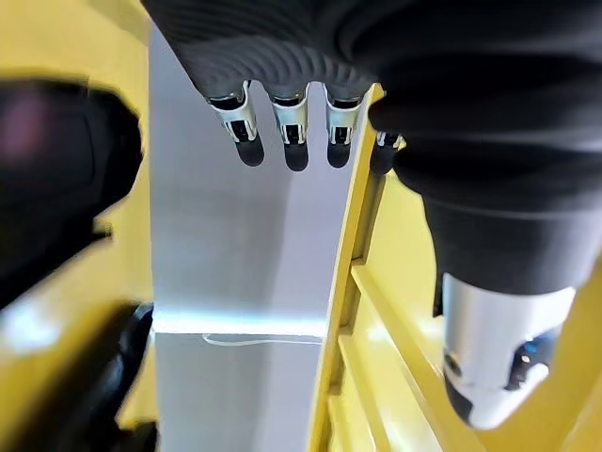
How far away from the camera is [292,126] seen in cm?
16.6

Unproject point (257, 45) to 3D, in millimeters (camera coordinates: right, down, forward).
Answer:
(-13, -50, 74)

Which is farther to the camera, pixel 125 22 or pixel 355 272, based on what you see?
pixel 355 272

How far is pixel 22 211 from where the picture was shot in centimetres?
21.9

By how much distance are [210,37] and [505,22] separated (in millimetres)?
64

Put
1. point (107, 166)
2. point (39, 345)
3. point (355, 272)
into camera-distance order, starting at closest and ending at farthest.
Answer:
point (39, 345) → point (107, 166) → point (355, 272)

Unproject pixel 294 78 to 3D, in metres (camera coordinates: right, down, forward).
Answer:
(-0.004, -0.050, 0.089)

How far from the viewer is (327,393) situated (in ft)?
2.154

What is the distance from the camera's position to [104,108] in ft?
0.968

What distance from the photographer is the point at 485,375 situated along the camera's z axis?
6.5cm

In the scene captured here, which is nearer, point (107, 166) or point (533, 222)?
point (533, 222)

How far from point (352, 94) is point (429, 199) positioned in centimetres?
7.0

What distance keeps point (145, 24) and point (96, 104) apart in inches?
6.69

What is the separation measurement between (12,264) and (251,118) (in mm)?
206

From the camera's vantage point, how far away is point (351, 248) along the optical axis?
21.31 inches

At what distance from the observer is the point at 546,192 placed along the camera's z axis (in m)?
0.048

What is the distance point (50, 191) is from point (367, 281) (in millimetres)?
405

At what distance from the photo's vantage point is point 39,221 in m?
0.234

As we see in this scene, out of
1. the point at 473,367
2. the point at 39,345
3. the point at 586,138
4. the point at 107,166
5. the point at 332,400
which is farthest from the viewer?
the point at 332,400

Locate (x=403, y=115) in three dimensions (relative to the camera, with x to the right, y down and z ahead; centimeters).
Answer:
(2.0, -2.6, 6.0)

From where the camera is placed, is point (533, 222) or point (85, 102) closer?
point (533, 222)

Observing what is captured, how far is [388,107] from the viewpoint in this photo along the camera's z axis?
0.209ft

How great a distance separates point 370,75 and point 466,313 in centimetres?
5.7
